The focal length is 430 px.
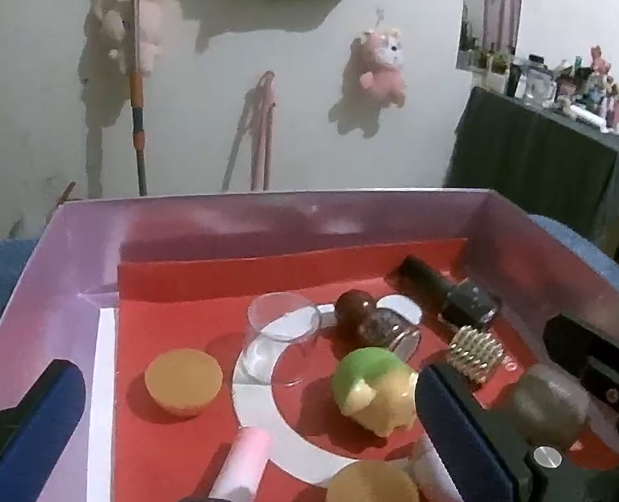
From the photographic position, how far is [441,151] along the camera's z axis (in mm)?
1537

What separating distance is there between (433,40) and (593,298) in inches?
52.52

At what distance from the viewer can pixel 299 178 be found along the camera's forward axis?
55.54 inches

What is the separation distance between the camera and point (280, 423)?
0.196 metres

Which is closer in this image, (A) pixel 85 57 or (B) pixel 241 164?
(A) pixel 85 57

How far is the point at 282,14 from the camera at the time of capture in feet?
3.666

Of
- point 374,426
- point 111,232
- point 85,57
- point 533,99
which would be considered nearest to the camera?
point 374,426

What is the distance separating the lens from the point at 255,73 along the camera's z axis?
1.186 metres

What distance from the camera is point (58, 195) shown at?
117.2 centimetres

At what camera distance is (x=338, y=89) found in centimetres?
129.3

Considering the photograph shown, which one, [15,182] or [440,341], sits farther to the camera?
[15,182]

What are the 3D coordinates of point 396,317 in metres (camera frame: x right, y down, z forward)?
(0.049, 0.037, 0.236)

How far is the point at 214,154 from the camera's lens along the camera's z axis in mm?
1277

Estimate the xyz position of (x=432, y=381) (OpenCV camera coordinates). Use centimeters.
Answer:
(3.3, 3.4, 10.5)

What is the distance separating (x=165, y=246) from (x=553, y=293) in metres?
0.261

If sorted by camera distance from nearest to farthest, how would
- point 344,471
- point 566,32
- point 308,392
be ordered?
1. point 344,471
2. point 308,392
3. point 566,32

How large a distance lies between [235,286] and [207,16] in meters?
1.071

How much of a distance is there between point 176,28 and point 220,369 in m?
1.134

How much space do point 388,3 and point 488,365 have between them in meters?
1.304

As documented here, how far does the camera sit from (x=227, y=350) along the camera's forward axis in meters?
0.232

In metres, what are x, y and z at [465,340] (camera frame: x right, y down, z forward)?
(0.091, 0.051, 0.229)

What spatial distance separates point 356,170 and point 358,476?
1368 mm

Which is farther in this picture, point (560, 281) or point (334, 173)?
point (334, 173)
